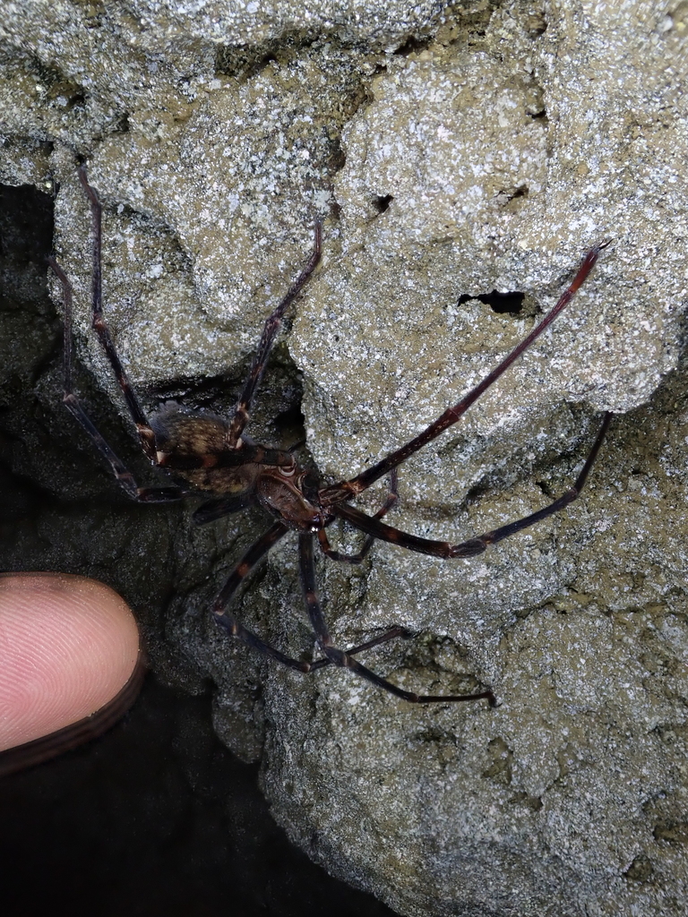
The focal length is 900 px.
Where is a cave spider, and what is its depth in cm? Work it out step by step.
Position in the image: (283, 478)
Edge pixels: (68, 372), (481, 551)
Size in pixels = √((481 − 68)² + (551 − 372)²) = 450 px
Actual size ≈ 4.7 cm
Depth = focal length × actual size ÷ size in pixels = 900 × 4.7 ÷ 450 = 9.4 cm
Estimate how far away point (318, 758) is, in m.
0.103
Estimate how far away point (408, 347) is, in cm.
8.2
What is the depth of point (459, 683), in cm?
9.8
